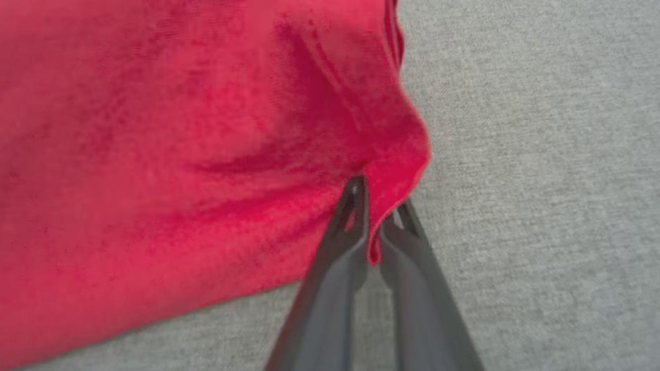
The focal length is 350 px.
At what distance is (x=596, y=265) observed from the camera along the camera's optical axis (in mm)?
95

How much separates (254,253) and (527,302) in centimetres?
7.6

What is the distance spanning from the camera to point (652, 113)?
115 mm

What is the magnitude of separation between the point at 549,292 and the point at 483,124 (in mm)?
57

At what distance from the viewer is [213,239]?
0.323 feet

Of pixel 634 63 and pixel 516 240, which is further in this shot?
pixel 634 63

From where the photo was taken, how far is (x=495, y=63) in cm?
13.2

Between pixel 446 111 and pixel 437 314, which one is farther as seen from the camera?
pixel 446 111

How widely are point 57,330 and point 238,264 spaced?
1.93 inches

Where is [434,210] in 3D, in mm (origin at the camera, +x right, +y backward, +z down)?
(33, -107, 8)

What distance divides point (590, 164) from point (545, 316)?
5.4 centimetres

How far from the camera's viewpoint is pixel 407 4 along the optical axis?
0.15 metres

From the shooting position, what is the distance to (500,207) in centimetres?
10.5

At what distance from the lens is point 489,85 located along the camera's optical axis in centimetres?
12.7

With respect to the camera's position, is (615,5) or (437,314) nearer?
(437,314)

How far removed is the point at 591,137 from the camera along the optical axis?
11.3 cm

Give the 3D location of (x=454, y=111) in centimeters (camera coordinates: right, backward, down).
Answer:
(4.5, -12.2, -2.7)

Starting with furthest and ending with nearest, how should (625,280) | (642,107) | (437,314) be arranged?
(642,107)
(625,280)
(437,314)

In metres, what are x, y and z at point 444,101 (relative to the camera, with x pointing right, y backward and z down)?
(0.043, -0.125, -0.031)

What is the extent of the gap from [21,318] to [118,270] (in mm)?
27

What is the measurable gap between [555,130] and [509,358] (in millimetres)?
76

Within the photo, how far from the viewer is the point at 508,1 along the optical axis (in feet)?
0.49

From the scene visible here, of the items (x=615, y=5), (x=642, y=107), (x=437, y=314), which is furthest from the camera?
(x=615, y=5)
